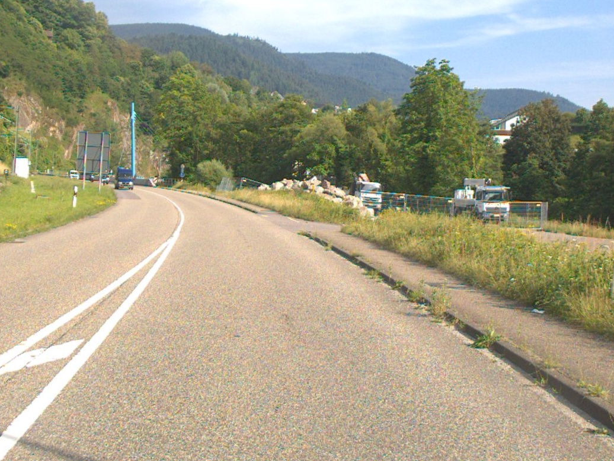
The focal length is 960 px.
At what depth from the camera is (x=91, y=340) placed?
984cm

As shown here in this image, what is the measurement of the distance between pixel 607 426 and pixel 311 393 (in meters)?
2.21

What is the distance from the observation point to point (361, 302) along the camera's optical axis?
536 inches

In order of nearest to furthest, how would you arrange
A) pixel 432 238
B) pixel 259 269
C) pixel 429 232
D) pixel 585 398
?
pixel 585 398
pixel 259 269
pixel 432 238
pixel 429 232

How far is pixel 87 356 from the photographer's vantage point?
8798 mm

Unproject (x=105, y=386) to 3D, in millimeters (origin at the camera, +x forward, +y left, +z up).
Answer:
(7574, 1590, -1168)

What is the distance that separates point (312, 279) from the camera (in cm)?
1673

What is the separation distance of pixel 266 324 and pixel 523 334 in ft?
9.91

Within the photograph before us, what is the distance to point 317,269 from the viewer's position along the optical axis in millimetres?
18773

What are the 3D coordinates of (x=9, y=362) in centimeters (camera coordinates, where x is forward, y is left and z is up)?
(846, 263, -111)

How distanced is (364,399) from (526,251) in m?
9.06

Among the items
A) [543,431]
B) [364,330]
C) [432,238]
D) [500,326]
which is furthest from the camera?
[432,238]

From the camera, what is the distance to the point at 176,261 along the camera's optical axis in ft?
65.5

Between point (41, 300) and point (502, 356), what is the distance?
6.77 meters

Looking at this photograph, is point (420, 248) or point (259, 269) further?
point (420, 248)

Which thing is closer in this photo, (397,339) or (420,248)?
(397,339)

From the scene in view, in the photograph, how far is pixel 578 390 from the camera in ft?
24.1

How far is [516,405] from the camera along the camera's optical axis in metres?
7.24

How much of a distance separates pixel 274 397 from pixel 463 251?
11.8 metres

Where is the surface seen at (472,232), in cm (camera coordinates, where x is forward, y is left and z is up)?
(2086, -360, -4)

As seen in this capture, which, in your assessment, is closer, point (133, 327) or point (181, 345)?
point (181, 345)

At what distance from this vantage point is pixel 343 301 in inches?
541

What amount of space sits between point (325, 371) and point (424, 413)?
1.63m
